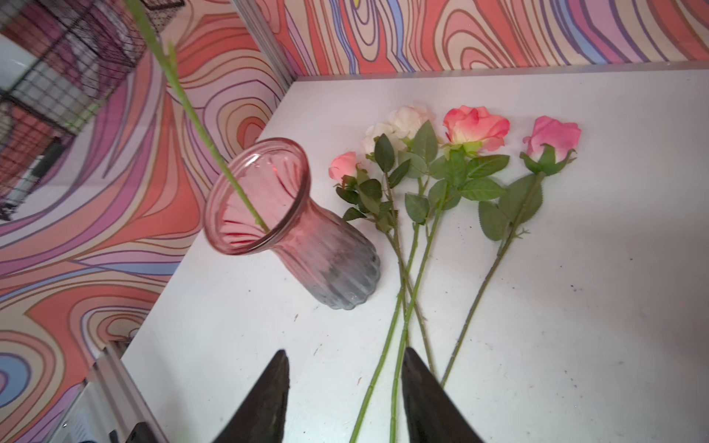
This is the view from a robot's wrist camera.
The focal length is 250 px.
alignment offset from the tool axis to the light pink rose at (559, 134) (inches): right: 10.3, up: 1.7
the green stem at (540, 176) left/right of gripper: right
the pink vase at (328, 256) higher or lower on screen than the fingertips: higher
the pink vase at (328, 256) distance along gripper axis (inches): 5.7
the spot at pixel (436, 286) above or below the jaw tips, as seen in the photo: above
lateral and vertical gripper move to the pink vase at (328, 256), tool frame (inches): left: 0.3, down: 2.1
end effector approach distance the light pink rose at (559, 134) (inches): 9.3
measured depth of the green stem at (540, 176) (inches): 12.0
